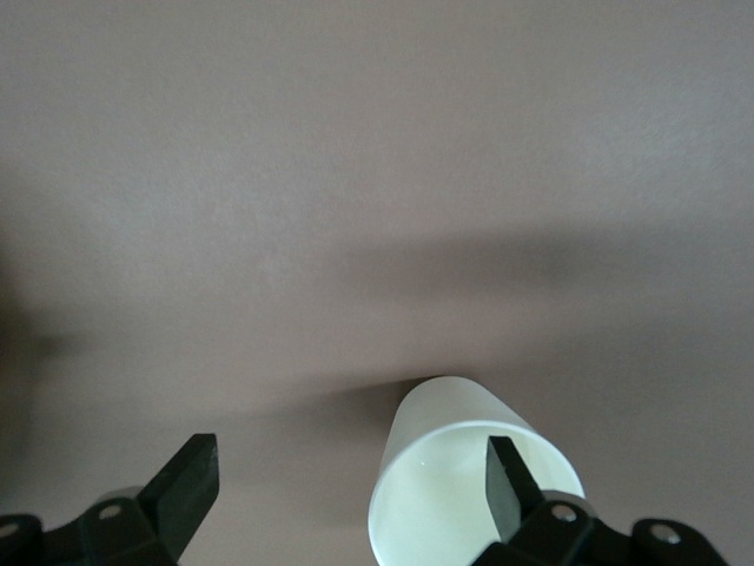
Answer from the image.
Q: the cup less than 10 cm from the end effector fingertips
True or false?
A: True.
